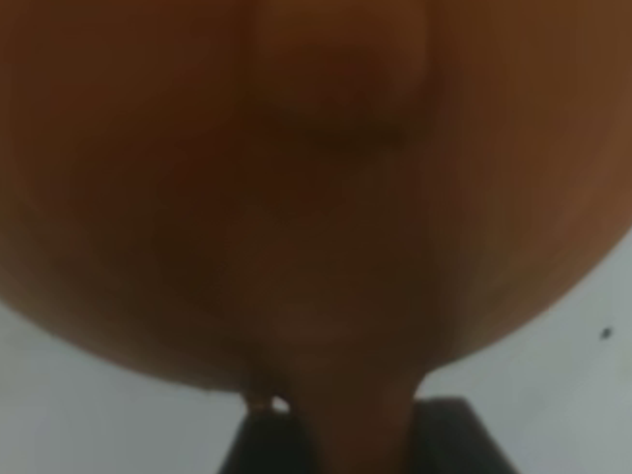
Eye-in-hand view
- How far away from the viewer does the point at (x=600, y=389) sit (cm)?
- 32cm
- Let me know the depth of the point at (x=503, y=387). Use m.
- 0.30m
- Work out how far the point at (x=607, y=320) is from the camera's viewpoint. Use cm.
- 31cm
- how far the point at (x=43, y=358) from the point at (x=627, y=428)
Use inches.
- 7in
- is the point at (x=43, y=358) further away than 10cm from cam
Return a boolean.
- True
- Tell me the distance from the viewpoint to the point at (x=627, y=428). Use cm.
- 33cm
